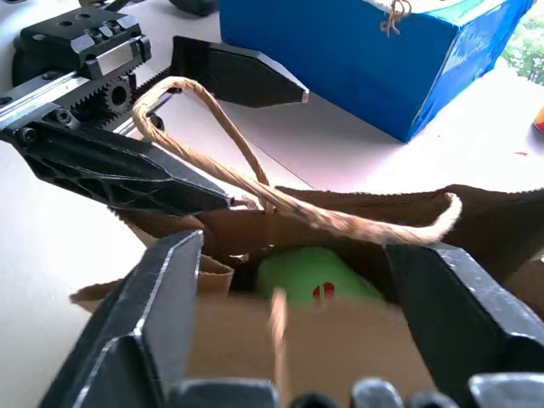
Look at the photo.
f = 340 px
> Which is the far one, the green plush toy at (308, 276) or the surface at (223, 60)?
The green plush toy at (308, 276).
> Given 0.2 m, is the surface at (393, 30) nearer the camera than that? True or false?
False.
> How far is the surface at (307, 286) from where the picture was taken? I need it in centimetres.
18.4 cm.
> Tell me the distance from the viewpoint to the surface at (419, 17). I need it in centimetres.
29.5 cm.
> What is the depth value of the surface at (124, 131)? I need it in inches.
6.4 in.
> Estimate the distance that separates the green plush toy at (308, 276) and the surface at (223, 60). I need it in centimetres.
12.2 cm.
